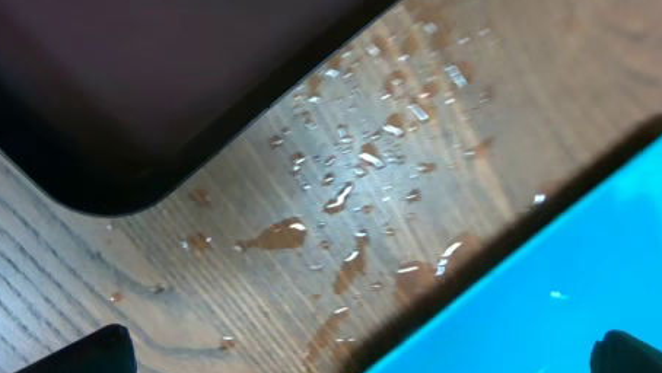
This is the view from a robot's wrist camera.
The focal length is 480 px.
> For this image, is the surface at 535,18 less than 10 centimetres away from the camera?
No.
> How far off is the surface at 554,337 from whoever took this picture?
~27.2 centimetres.
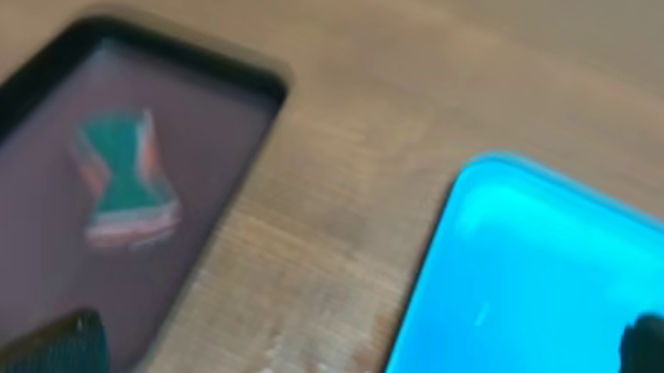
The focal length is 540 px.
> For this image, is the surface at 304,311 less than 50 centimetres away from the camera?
Yes.
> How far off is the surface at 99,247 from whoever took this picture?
~36.5 centimetres.
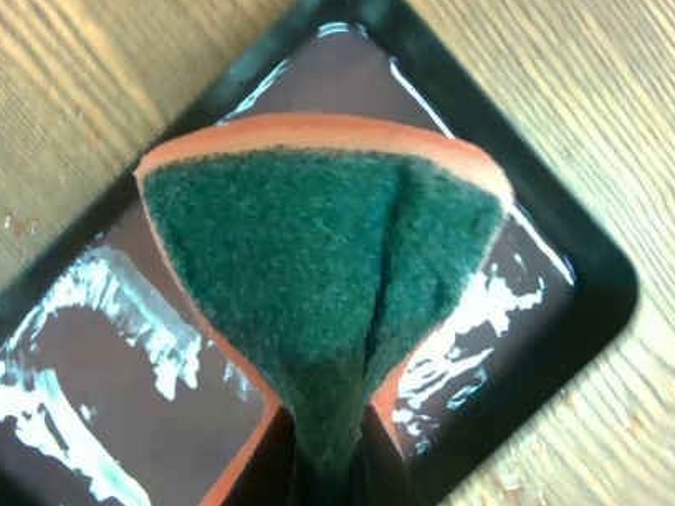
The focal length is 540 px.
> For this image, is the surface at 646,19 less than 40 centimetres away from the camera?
Yes.
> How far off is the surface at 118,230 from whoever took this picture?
~23.4 centimetres.
